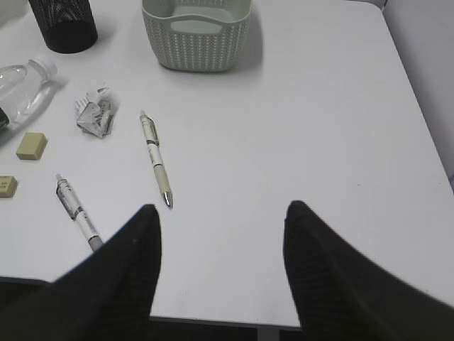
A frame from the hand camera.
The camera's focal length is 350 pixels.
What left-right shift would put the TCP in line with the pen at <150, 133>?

86 mm to the left

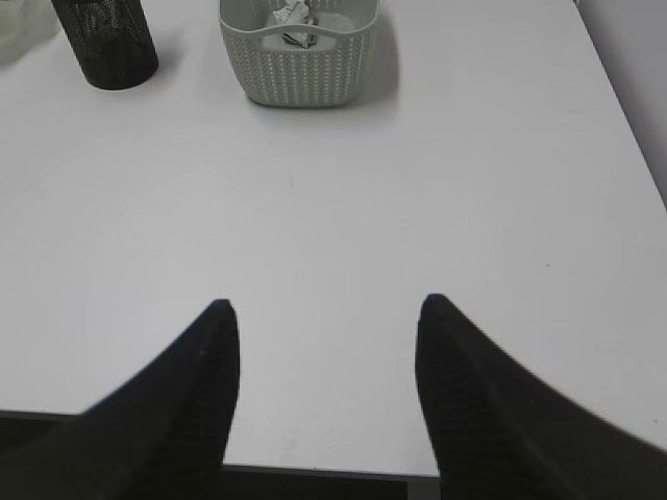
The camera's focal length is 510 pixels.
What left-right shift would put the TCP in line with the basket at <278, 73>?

40 mm to the left

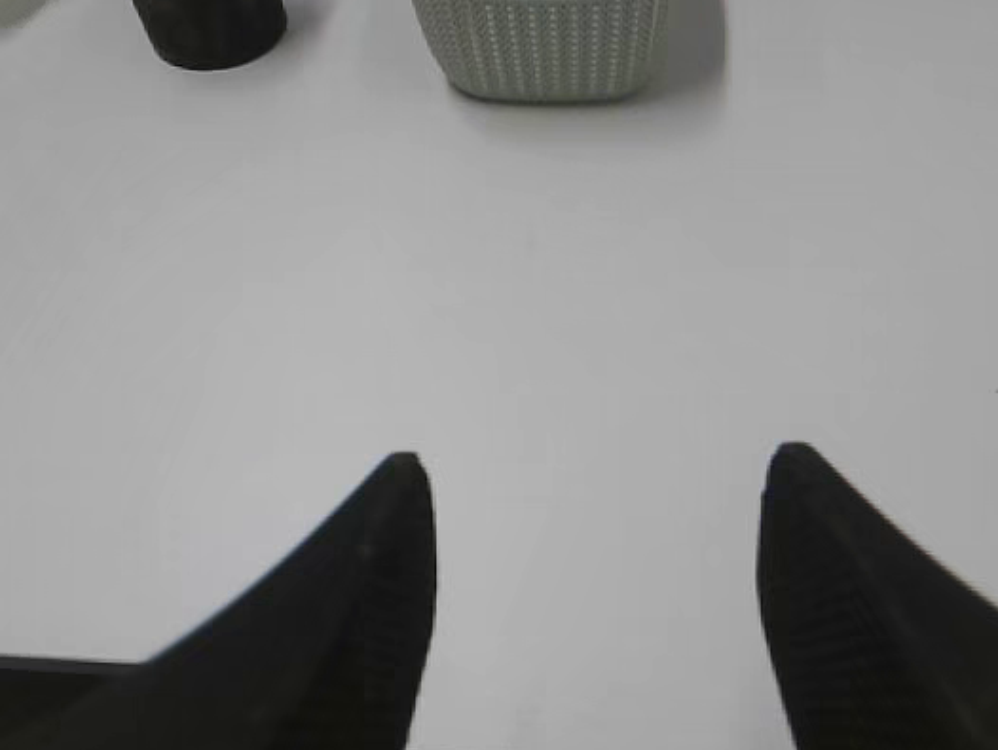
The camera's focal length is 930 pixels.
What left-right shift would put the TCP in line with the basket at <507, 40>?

40 mm to the left

